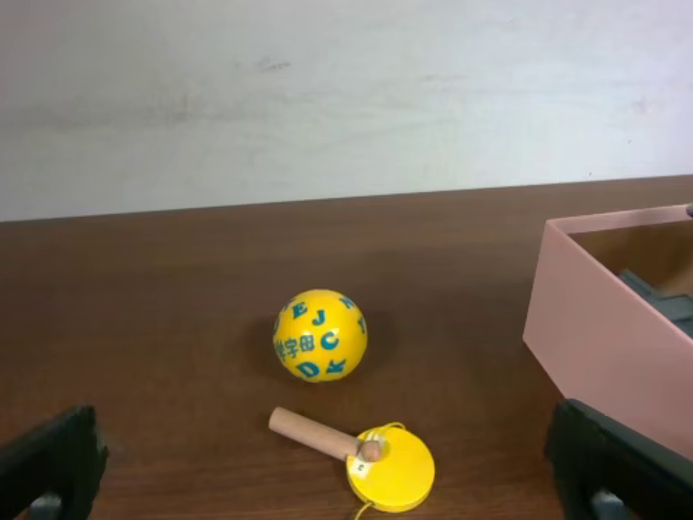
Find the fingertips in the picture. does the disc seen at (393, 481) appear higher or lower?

lower

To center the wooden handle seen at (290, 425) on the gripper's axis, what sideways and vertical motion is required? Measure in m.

0.023 m left and 0.144 m down

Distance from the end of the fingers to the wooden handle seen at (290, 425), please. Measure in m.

roughly 0.204 m

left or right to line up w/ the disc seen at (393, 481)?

right

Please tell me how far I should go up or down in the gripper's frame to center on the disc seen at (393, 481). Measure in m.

0.149 m down

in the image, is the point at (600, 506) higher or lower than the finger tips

lower

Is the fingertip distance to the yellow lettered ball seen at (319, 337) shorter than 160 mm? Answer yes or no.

no

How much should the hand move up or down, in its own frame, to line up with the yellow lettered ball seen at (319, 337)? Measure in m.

0.114 m down

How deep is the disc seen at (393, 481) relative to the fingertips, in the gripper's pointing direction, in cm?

roughly 10.6 cm

